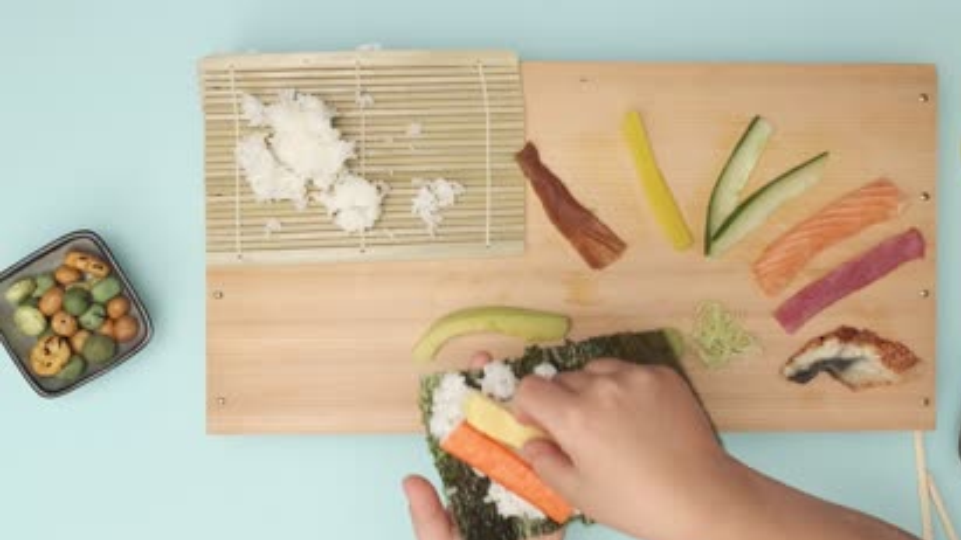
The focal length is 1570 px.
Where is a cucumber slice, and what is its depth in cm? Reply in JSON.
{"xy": [735, 176], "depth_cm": 118.3}
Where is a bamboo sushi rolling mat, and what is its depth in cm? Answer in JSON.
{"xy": [382, 153], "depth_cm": 117.1}
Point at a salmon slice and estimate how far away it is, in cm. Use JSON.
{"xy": [826, 232], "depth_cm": 119.3}
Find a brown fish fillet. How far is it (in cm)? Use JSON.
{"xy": [852, 358], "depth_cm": 119.4}
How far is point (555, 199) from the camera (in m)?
1.173
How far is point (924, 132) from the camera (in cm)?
119.6
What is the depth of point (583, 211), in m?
1.179
